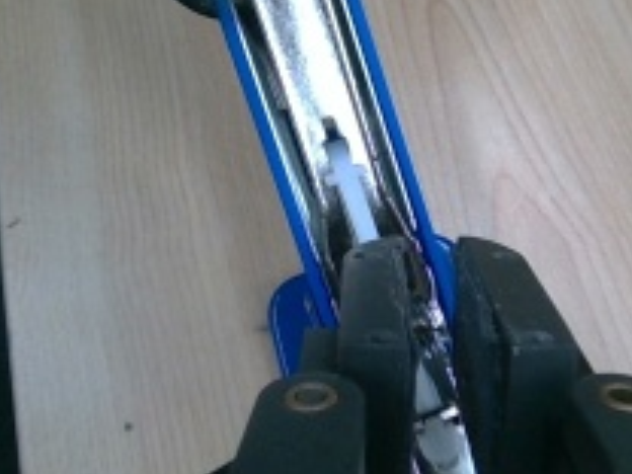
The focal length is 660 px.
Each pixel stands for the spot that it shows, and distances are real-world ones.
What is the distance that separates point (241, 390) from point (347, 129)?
0.08m

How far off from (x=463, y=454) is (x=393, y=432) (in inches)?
0.88

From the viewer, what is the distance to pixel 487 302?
0.08 meters

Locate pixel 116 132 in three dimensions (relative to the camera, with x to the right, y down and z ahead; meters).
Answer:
(-0.052, -0.028, 0.181)

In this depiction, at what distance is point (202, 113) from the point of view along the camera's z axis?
0.18 metres

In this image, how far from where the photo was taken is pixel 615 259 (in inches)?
6.26

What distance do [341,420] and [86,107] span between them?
0.476 ft

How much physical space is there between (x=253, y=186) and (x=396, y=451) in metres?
0.11

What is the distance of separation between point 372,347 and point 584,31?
0.15 m

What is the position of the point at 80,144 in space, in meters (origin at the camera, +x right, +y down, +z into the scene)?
(-0.061, -0.024, 0.181)

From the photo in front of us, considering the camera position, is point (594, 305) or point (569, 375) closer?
point (569, 375)

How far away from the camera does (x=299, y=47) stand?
0.10 meters

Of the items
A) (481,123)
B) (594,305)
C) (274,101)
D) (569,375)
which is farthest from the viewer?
(481,123)

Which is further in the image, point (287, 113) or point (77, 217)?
point (77, 217)

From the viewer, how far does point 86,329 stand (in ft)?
0.53

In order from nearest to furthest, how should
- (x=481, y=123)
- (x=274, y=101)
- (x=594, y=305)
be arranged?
(x=274, y=101) < (x=594, y=305) < (x=481, y=123)

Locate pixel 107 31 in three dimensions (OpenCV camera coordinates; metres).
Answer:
(-0.058, -0.058, 0.194)

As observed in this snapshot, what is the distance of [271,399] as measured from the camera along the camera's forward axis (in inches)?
2.72

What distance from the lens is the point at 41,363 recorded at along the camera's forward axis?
160mm

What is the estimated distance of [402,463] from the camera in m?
0.08

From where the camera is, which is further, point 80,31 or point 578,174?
point 80,31

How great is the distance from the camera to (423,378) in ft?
0.31

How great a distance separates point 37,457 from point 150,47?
111 mm
